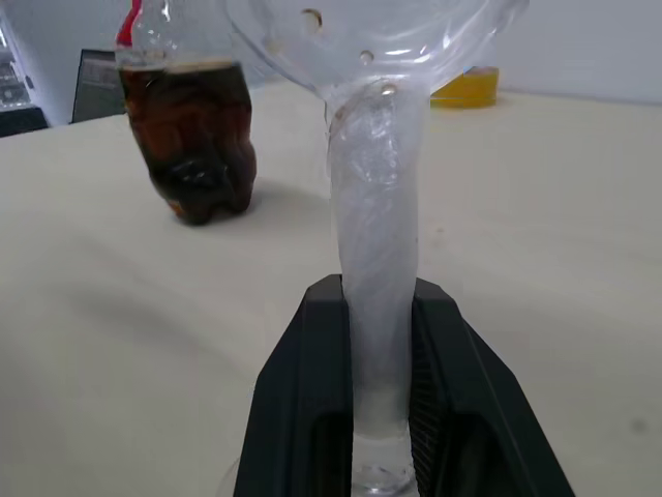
Compute the depth of pixel column 212, row 165 in camera coordinates.
(A) 7 centimeters
(B) 25 centimeters
(C) 14 centimeters
(B) 25 centimeters
Between pixel column 147, row 334 and pixel column 212, row 165, what's the distance?
(A) 5 centimeters
(B) 11 centimeters
(B) 11 centimeters
Pixel column 396, row 192 from pixel column 242, row 93, distance?
(A) 20 centimeters
(B) 43 centimeters
(A) 20 centimeters
Find the distance between pixel column 396, row 192 and the camera.
(A) 3 centimeters
(B) 7 centimeters
(C) 15 centimeters
(D) 32 centimeters
(B) 7 centimeters
Is pixel column 147, row 334 nearer to the point the photo was taken from than pixel column 386, row 409?
(A) No
(B) Yes
(A) No
Which one is closer to the lens, pixel column 242, row 93 or pixel column 338, row 320, in this image?
(A) pixel column 338, row 320
(B) pixel column 242, row 93
(A) pixel column 338, row 320
